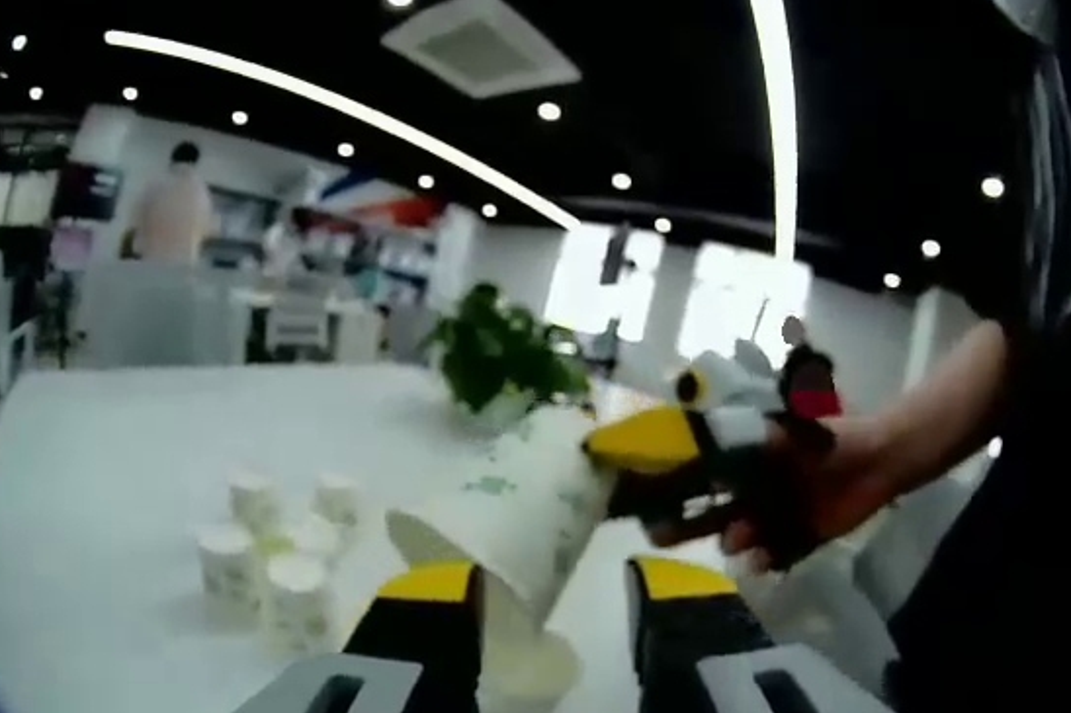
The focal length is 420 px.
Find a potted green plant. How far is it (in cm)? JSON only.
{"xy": [505, 362], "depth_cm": 84.8}
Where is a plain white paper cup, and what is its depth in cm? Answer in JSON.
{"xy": [526, 674], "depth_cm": 21.9}
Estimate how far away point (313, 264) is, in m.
4.55
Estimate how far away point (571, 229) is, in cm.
613.0
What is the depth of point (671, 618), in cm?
7.7
